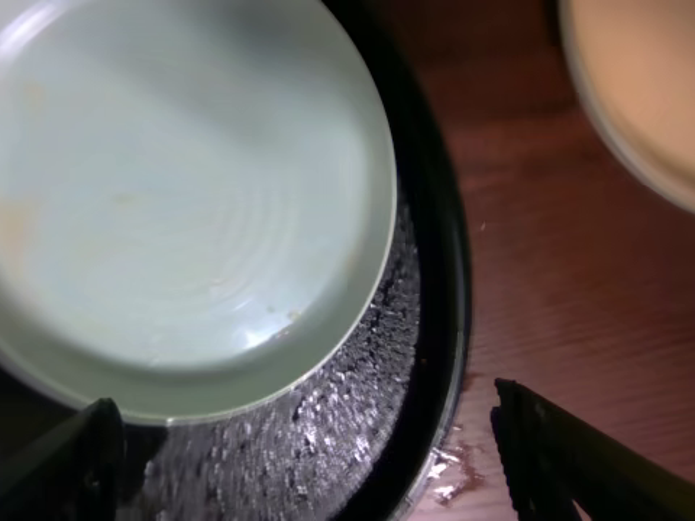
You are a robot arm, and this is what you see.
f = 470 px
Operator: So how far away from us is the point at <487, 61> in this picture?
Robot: Its depth is about 18.7 cm.
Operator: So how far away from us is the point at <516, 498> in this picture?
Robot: Its depth is about 9.2 cm.
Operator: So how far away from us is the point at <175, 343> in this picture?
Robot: Its depth is about 20.6 cm.
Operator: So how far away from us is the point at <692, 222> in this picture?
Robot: Its depth is about 20.3 cm.
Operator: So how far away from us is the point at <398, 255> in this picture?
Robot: Its depth is about 20.0 cm.
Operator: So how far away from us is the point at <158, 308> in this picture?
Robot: Its depth is about 20.2 cm.
